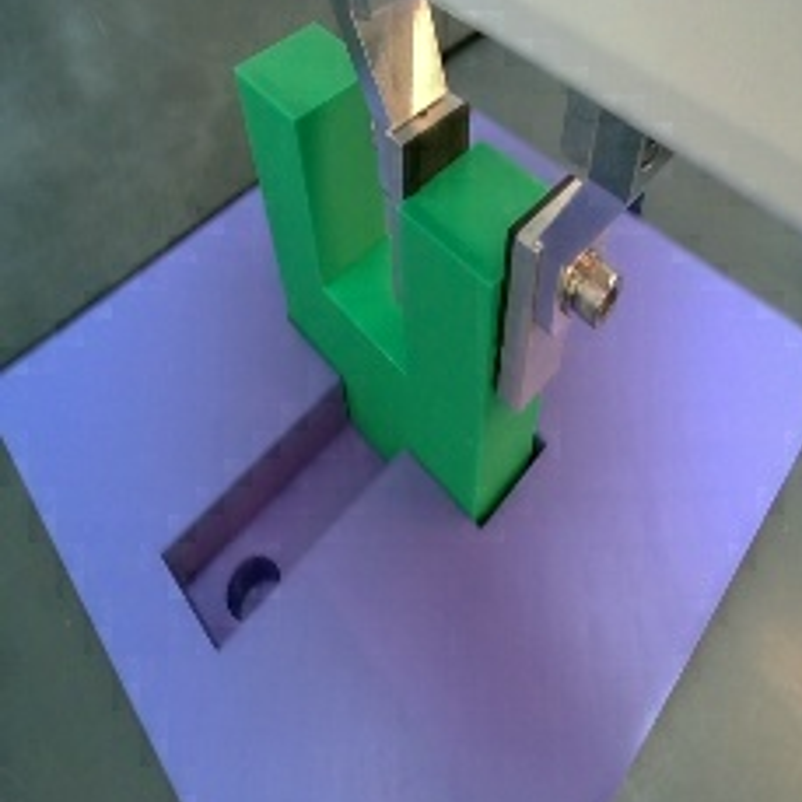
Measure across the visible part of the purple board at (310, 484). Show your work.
Physical size ≈ 23.8 cm
Edge pixels: (50, 344), (673, 680)
Size in pixels = √((673 − 50)² + (680 − 344)²) = 708 px
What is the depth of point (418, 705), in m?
0.149
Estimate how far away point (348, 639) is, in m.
0.158
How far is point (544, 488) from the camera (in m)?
0.178
